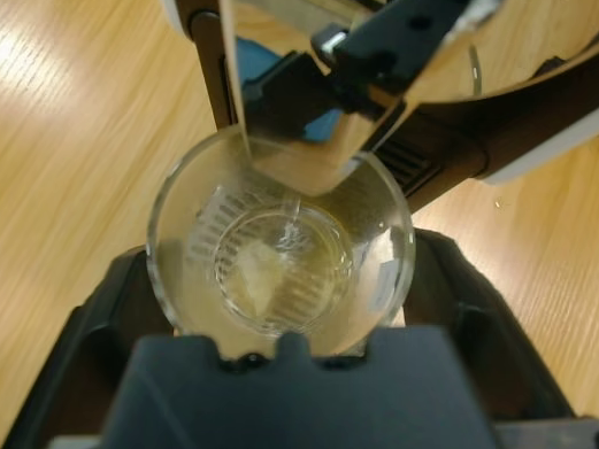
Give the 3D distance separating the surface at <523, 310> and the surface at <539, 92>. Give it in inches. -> 7.2
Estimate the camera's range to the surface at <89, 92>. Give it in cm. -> 21.0
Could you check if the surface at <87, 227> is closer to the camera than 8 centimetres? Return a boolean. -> false
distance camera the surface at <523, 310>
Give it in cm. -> 20.9
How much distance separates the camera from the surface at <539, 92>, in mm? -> 69
